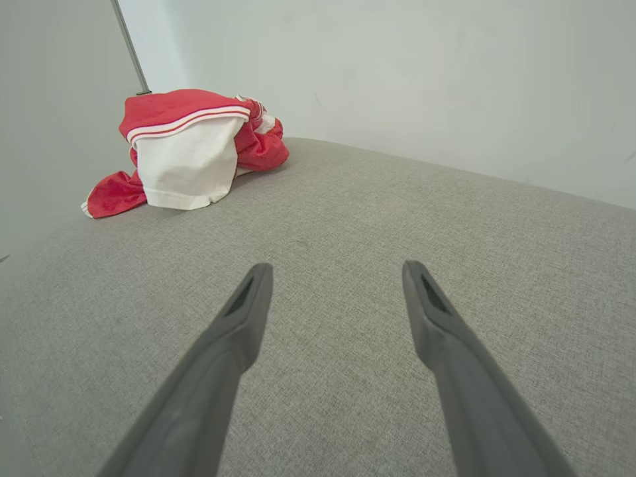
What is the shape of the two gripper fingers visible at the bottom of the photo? The gripper fingers are elongated and taper towards their tips.
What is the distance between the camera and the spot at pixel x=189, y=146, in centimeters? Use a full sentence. Looking through the camera, the spot at pixel x=189, y=146 is about 36.8 cm away.
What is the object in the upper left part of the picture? It is a crumpled piece of red and white fabric, which appears to be a garment.
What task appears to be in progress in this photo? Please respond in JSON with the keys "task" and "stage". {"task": "apparently handling a piece of cloth with a gripper", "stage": "gripper open and not holding anything"}
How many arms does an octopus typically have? An octopus typically has eight arms.
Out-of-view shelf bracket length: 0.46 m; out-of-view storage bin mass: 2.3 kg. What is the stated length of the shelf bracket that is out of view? 0.46 m
